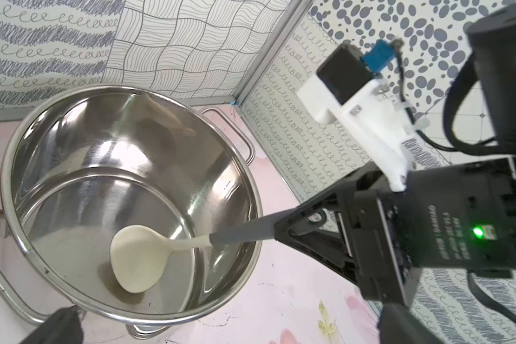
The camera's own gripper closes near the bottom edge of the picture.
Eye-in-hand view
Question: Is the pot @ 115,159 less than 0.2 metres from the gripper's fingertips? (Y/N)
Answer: N

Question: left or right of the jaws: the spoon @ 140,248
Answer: left

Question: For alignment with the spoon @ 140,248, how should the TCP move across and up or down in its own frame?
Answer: left 0.113 metres, then down 0.200 metres

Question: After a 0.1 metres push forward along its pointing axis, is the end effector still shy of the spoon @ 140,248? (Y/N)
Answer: Y

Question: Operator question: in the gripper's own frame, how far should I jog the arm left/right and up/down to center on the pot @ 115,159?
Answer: left 0.171 metres, then down 0.140 metres

